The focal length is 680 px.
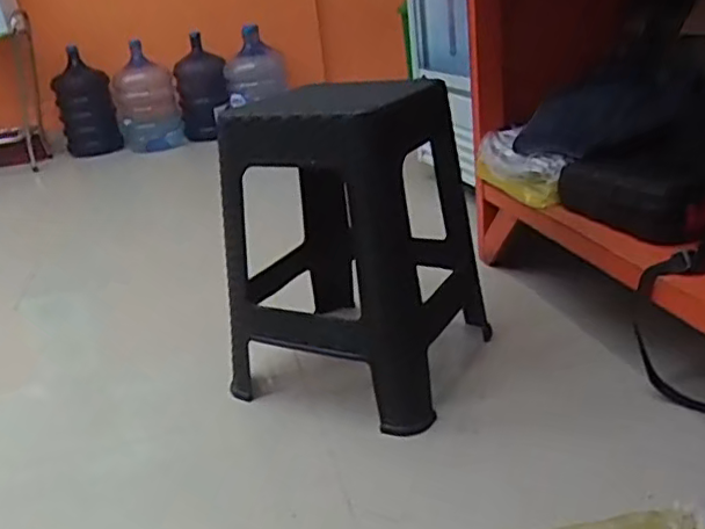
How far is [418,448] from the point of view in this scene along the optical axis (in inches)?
39.17

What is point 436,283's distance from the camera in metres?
1.224

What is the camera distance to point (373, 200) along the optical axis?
105.6cm

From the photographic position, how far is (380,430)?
1007mm

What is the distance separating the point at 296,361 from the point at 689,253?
63.7 cm

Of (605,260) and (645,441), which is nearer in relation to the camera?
(645,441)

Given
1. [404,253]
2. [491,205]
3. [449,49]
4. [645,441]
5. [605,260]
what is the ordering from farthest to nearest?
[449,49], [491,205], [404,253], [605,260], [645,441]

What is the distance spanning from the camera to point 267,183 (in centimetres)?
104.5

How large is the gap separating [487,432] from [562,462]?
11.2 cm

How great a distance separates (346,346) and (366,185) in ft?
0.794

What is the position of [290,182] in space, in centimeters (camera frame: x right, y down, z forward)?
(-9.4, -12.4, 103.4)

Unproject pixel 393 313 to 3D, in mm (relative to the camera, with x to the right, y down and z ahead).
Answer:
(79, 95, 1308)

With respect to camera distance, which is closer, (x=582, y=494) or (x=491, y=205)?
(x=582, y=494)

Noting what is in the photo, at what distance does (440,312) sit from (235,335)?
416mm

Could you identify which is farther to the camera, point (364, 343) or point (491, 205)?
point (491, 205)

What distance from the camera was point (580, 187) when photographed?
3.758 ft

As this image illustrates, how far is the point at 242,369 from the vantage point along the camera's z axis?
1129mm

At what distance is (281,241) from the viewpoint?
4.011 ft

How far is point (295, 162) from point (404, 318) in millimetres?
472

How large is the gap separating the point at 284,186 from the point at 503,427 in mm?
496

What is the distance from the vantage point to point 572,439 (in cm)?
99.2

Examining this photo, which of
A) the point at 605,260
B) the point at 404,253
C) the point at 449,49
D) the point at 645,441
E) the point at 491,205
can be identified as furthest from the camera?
the point at 449,49

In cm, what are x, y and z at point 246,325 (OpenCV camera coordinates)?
(-16.7, 9.6, 107.2)
